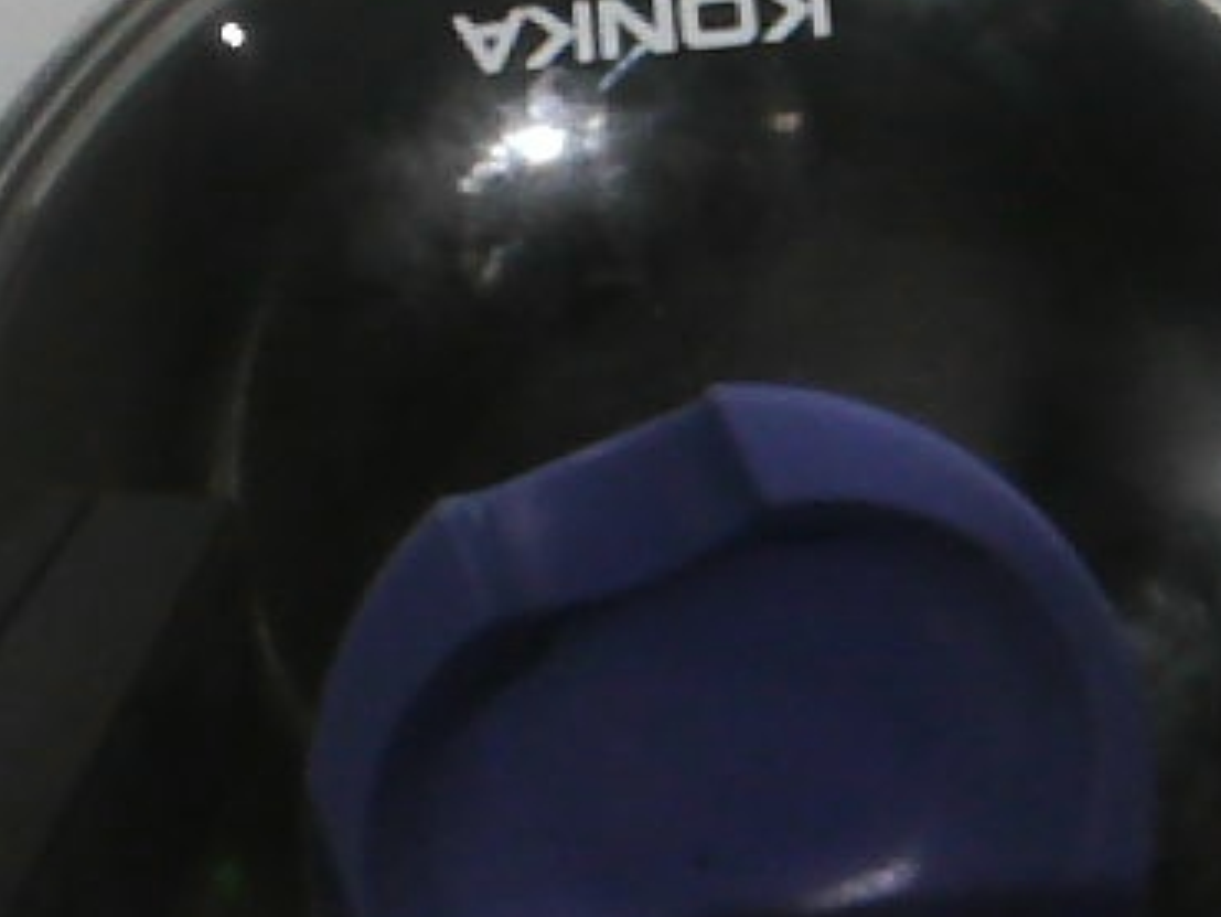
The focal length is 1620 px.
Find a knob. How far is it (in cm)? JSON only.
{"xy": [736, 772], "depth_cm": 11.0}
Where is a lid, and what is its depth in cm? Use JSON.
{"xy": [706, 193], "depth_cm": 15.4}
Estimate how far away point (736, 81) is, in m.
0.154
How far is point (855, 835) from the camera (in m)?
0.110
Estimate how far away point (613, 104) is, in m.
0.153
